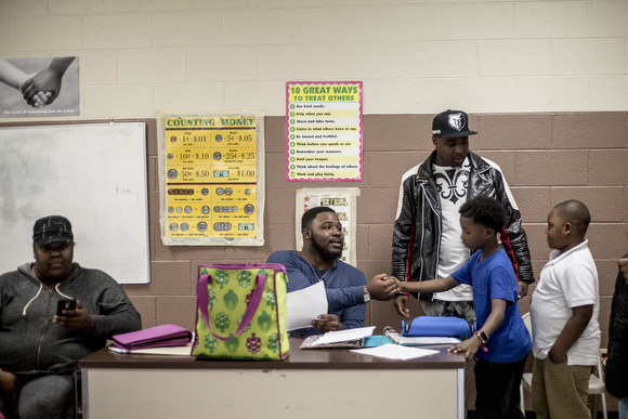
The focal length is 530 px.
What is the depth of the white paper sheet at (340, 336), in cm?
214.2
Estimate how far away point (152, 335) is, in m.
2.125
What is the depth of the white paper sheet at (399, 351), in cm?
197.3
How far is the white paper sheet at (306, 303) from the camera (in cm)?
233.2
